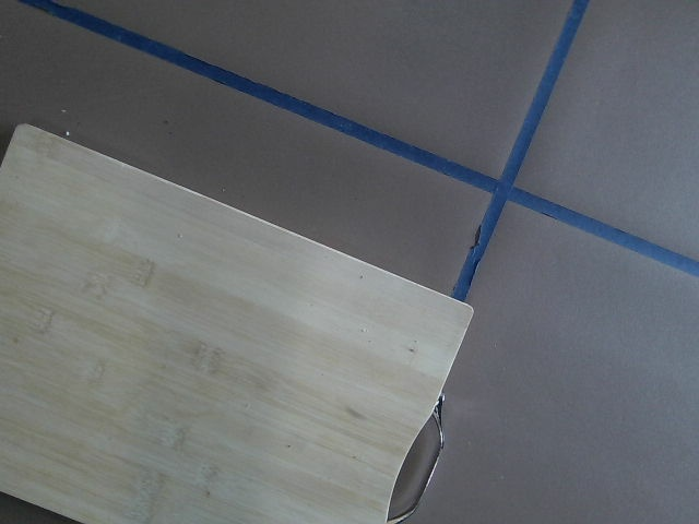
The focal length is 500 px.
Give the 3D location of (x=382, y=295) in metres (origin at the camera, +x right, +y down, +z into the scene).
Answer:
(0.022, 0.025, 0.355)

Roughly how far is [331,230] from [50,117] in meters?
0.21

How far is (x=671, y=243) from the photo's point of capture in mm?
371

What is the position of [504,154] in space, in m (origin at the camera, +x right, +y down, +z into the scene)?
(0.111, -0.077, 0.365)

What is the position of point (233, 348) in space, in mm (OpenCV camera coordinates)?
(-82, 61, 351)

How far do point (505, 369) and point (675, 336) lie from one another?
130mm

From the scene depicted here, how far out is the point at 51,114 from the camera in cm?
35.4

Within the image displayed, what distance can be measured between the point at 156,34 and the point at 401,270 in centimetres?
24.1

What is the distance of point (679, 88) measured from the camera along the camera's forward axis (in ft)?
1.21

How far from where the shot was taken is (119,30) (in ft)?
1.17

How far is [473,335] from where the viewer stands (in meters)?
0.37

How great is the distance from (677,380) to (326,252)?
27.8cm

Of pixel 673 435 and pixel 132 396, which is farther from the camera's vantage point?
pixel 673 435

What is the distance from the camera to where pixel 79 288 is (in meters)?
0.35

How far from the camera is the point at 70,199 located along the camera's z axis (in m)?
0.34

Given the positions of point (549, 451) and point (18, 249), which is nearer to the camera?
point (18, 249)

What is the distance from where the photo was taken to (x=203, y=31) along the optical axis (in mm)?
357

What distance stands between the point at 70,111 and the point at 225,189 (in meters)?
0.12

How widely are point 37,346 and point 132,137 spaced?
0.522ft

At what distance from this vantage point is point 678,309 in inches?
14.67
